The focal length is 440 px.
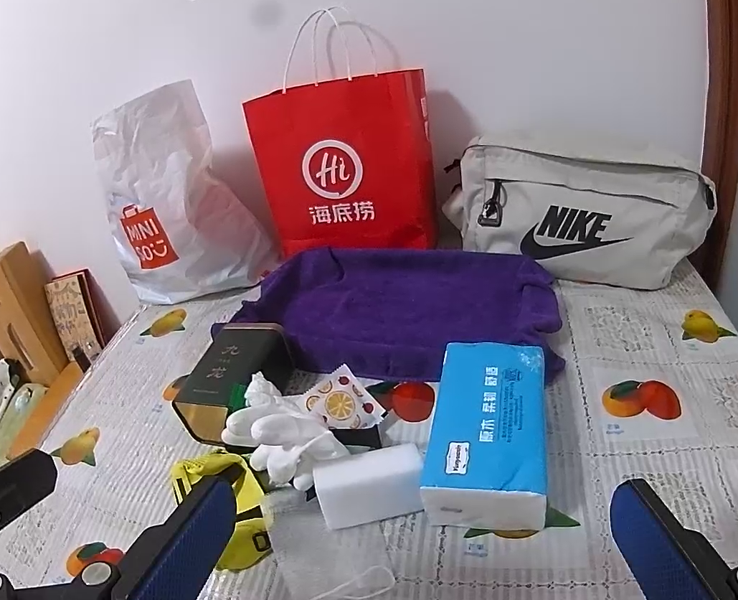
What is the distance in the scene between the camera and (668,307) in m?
0.47

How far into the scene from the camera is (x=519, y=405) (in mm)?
313

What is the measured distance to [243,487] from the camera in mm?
332

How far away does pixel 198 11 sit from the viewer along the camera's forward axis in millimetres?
587

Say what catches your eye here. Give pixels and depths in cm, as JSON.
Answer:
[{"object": "white drawstring", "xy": [336, 562], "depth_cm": 28.7}, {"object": "white sponge block", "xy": [369, 486], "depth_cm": 29.2}, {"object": "blue tissue pack", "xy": [487, 433], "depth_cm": 29.7}]

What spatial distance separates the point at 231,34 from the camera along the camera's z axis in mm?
607

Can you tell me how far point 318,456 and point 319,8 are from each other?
626 mm

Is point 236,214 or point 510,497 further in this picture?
point 236,214

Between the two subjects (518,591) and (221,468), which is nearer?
(518,591)

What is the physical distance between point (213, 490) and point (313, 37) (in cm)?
67.9

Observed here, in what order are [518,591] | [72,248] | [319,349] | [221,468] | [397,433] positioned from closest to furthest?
[518,591] < [221,468] < [397,433] < [319,349] < [72,248]

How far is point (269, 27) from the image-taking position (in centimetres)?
59.6

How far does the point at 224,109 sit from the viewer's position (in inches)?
26.63

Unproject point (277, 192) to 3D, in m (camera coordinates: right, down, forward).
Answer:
(-0.134, -0.156, 0.621)

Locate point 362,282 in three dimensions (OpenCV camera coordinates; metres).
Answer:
(-0.009, -0.024, 0.611)

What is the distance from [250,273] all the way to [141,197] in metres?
0.20

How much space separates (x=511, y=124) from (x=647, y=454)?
1.694 ft

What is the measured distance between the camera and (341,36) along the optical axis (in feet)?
1.95
